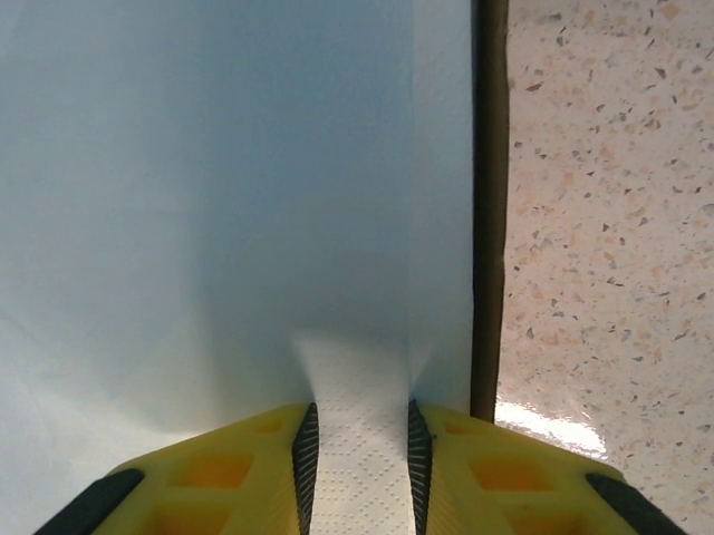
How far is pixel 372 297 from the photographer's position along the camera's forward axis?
0.421 ft

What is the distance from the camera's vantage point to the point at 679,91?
11.2 cm

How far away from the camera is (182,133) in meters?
0.129

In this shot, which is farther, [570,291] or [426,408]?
[570,291]

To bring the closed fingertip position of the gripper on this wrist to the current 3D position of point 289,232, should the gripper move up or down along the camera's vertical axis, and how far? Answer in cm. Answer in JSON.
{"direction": "up", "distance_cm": 4.4}

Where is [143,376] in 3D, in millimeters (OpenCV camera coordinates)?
(-75, 38, 151)

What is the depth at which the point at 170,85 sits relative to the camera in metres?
0.125

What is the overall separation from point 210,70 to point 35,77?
5.7 cm

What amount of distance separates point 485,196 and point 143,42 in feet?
0.353

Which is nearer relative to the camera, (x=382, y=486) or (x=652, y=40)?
(x=652, y=40)

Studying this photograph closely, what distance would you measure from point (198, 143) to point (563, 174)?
106 mm

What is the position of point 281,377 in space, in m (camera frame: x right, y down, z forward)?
(-0.024, 0.035, 0.137)

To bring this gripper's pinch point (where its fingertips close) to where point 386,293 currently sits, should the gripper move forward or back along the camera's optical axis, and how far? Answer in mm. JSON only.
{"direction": "forward", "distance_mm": 35}

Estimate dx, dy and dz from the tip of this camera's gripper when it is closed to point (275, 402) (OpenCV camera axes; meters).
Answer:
(-0.027, 0.009, 0.044)

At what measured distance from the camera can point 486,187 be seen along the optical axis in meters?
0.123

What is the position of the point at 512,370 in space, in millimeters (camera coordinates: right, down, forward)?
(52, 35, 145)

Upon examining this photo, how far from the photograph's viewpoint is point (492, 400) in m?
0.148

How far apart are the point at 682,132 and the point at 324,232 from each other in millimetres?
101

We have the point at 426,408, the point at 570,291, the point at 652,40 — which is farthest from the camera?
the point at 570,291

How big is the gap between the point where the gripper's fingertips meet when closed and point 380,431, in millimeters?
44

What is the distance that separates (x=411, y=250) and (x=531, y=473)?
0.231 feet

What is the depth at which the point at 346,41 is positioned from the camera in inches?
4.50

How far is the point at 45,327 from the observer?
0.154m

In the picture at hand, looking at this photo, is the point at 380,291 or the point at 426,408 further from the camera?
the point at 380,291

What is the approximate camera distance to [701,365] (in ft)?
0.447

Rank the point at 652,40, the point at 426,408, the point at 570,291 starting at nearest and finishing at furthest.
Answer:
the point at 426,408, the point at 652,40, the point at 570,291

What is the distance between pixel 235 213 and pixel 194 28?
5.2 cm
